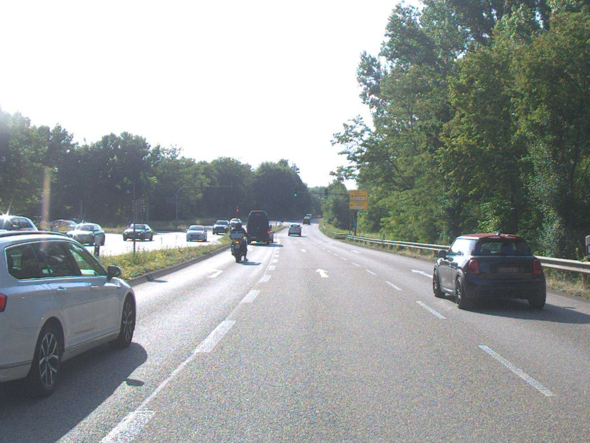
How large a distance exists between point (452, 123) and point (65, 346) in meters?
32.6

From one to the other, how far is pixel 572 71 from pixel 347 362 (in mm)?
17418

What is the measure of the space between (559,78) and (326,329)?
1692cm

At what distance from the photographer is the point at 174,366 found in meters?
8.22

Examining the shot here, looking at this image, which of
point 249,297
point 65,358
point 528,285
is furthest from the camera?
point 249,297

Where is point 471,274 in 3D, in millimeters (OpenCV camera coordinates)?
(3325, 945, 13376)

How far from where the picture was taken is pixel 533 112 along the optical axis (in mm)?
24785

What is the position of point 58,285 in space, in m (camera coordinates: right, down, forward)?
(-2.29, 0.59, 7.22)

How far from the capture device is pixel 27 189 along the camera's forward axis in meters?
54.8

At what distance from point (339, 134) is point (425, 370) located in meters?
62.4

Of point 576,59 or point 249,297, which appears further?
point 576,59

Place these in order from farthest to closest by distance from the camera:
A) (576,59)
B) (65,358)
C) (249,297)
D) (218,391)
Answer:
(576,59) → (249,297) → (65,358) → (218,391)

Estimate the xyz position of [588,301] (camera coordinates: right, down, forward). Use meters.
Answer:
(6.40, 1.66, 15.29)

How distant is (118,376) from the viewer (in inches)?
305

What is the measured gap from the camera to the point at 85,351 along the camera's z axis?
26.0 ft

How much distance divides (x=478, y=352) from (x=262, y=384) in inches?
122

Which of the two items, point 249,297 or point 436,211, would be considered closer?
point 249,297

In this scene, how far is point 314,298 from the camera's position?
16146 mm

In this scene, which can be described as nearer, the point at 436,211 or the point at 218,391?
the point at 218,391

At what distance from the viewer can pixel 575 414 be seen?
6035 millimetres

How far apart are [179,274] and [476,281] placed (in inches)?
546

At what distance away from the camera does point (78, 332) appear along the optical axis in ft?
24.8

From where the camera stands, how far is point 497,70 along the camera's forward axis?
3358 cm
